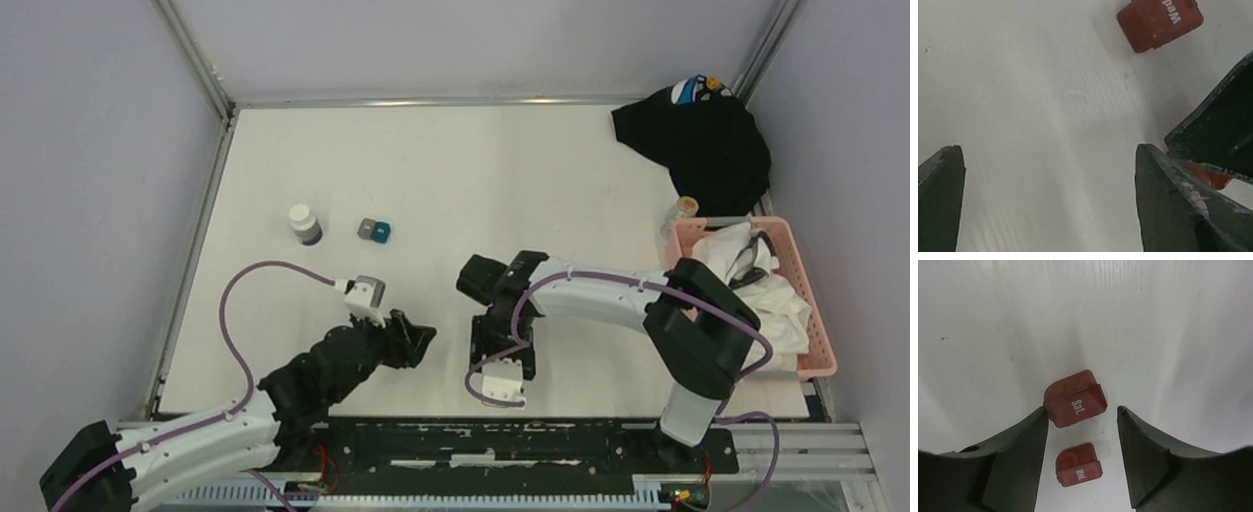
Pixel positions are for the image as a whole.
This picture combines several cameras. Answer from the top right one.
Prompt: Camera distance of the Wed box at 1158,18? A rough figure will do.
Response: around 0.25 m

Prompt: Estimate the distance between the camera and point 1112,210. A rough figure will do.
Response: around 0.24 m

Prompt: Along the viewing direction, how far away is point 1150,203? A rough figure will do.
Response: around 0.13 m

Prompt: Need depth of point 1141,11 from the camera. A rough figure will do.
Response: around 0.25 m

Prompt: What's the camera depth reading for point 1039,149? A rough figure will do.
Response: around 0.23 m

